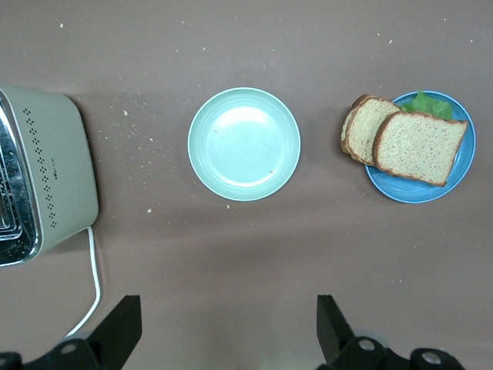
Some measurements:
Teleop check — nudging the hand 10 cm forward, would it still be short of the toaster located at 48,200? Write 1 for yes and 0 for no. 1
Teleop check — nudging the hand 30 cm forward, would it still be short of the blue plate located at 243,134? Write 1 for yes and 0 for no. 1
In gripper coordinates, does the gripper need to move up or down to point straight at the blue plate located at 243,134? Up
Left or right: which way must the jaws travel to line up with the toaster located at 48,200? Left
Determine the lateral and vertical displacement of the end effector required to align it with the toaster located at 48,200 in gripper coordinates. 27.0 cm left, 2.4 cm up
